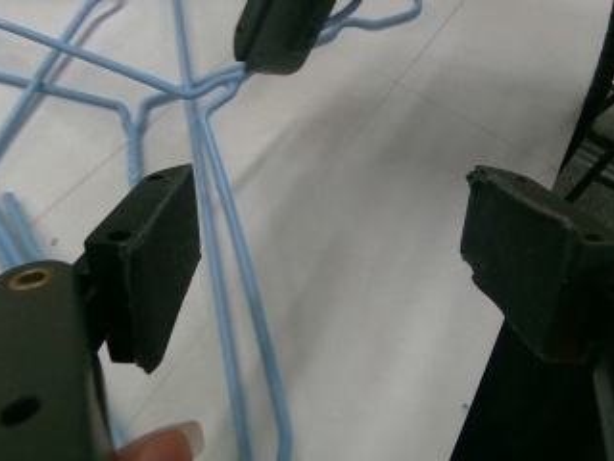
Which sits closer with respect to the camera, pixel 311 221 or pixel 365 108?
pixel 311 221

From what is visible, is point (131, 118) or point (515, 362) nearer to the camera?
point (515, 362)

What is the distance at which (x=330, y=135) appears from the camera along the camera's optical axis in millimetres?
232

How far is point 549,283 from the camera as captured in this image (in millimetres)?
81

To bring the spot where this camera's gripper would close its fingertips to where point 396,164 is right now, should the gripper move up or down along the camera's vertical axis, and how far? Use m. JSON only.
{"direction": "up", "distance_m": 0.032}

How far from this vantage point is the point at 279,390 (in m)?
0.164

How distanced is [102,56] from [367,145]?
16.1 centimetres

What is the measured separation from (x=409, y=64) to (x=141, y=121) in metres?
0.170

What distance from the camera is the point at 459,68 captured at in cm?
27.3

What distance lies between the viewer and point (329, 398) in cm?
16.6

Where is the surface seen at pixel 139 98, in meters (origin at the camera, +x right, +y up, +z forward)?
(-0.092, 0.072, 0.226)

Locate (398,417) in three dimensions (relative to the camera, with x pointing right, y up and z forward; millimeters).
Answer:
(36, -75, 166)

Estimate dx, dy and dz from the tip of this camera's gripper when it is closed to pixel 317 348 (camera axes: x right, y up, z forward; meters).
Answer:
(0.000, -0.054, 0.067)

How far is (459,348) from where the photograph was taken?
183 millimetres

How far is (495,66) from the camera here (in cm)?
27.9

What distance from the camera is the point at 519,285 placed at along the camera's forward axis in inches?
3.56

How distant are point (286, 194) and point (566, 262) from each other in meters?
0.147

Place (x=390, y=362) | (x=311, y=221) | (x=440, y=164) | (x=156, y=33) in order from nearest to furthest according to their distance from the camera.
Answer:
1. (x=390, y=362)
2. (x=311, y=221)
3. (x=440, y=164)
4. (x=156, y=33)

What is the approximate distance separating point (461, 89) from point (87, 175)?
223 mm

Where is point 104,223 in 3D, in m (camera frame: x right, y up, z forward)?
(-0.039, 0.001, 0.080)

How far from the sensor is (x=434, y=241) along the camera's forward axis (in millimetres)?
208

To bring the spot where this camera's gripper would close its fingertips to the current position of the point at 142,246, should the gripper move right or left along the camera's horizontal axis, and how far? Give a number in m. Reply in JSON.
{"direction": "left", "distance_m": 0.035}

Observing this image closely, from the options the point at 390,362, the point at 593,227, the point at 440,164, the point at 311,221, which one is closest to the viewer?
the point at 593,227

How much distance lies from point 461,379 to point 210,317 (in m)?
0.110

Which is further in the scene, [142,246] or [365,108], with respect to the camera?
[365,108]

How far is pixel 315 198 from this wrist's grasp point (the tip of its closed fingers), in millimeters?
103
